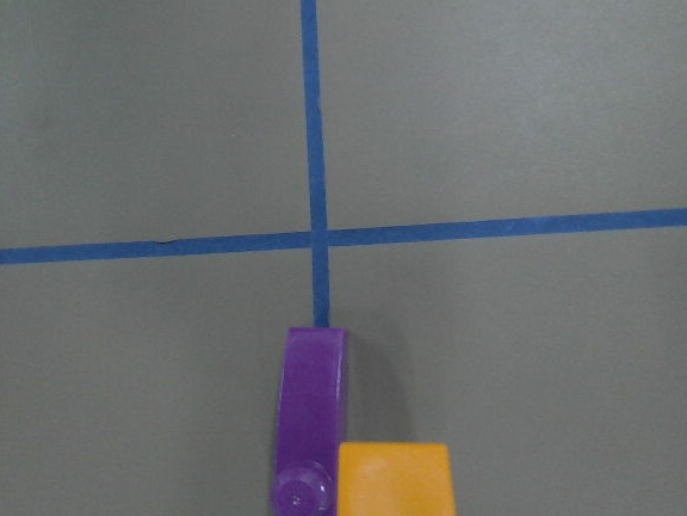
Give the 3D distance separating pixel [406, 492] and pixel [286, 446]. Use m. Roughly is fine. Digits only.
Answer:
0.11
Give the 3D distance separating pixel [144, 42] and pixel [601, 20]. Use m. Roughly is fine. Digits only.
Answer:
0.27
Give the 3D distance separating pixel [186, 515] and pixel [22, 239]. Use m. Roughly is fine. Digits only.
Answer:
0.18
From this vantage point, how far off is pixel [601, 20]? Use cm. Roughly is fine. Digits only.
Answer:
31
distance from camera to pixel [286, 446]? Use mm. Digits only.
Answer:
244
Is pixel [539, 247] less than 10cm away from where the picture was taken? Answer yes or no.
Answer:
No
